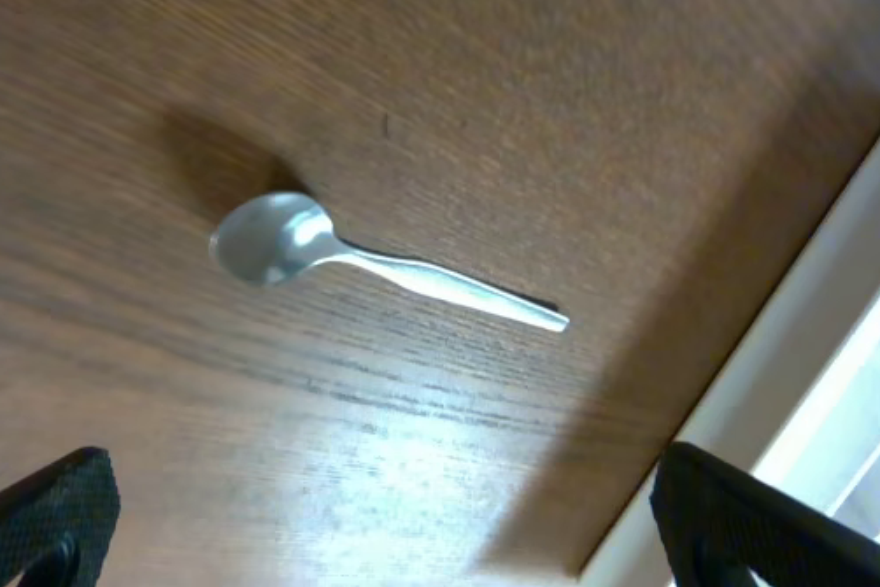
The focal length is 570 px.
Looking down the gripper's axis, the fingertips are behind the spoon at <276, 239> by 7.4 cm.
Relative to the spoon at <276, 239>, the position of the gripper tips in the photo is lower.
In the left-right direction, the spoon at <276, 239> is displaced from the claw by 3.0 cm left.
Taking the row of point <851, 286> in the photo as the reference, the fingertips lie below it.
